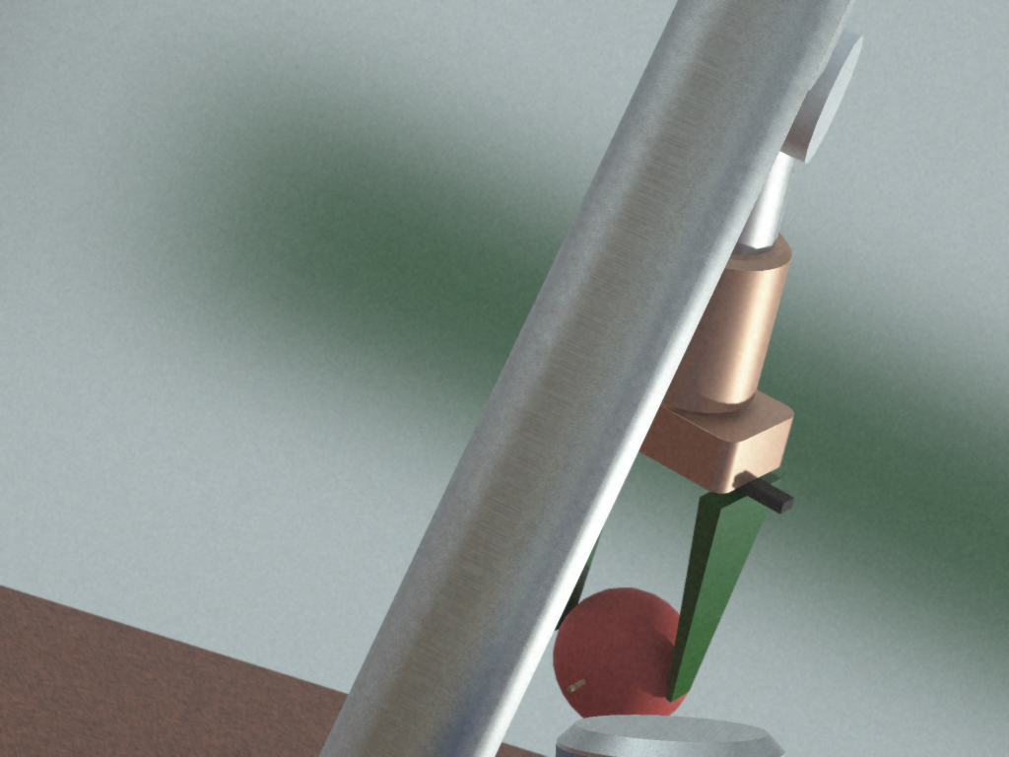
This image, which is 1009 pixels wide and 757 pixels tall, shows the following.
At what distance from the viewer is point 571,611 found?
1119mm

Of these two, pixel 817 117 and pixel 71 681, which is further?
pixel 71 681

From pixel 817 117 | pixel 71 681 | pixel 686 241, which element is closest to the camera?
pixel 686 241

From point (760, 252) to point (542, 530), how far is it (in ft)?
1.273

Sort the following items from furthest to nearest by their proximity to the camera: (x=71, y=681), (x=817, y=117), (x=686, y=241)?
(x=71, y=681), (x=817, y=117), (x=686, y=241)

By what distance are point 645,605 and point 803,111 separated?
25.0 centimetres

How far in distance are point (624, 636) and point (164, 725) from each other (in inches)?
142.85

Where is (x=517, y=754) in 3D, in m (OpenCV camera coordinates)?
(0.029, 0.820, 5.549)

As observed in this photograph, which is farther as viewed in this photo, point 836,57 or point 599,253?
point 836,57

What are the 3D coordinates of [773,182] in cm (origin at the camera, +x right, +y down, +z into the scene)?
(10.5, -7.6, 98.9)

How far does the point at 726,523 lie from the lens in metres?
1.039

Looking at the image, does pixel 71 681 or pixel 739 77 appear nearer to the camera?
pixel 739 77

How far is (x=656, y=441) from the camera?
103.6cm

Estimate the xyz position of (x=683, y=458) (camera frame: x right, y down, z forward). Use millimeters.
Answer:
(72, 33, 1030)

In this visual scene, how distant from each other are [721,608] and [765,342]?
12.6 cm

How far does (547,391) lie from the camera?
64.1 cm

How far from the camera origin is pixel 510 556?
63.7 centimetres

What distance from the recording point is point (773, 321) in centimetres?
102.5

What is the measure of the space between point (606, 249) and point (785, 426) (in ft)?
1.350

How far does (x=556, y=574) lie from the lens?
2.108 ft

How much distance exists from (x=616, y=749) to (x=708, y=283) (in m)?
0.139

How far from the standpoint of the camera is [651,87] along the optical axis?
65.2cm

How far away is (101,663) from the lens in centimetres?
483.6
